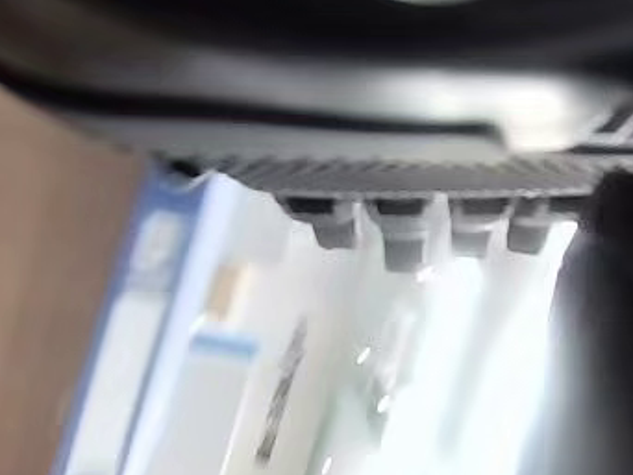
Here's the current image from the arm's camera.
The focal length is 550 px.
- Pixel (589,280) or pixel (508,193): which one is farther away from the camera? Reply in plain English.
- Pixel (508,193), it's more distant.
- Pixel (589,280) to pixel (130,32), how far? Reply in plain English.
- Approximately 5 centimeters.
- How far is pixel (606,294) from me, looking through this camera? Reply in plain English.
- It's roughly 6 centimeters from the lens.
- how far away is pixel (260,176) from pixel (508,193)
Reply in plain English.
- I'd say 4 centimeters.
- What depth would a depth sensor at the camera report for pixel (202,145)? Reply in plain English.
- The depth is 7 centimeters.
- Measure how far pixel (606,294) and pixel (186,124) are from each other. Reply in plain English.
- The distance is about 5 centimeters.
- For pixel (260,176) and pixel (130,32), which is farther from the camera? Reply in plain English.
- The farther one is pixel (260,176).
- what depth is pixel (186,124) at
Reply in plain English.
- Around 7 centimeters.
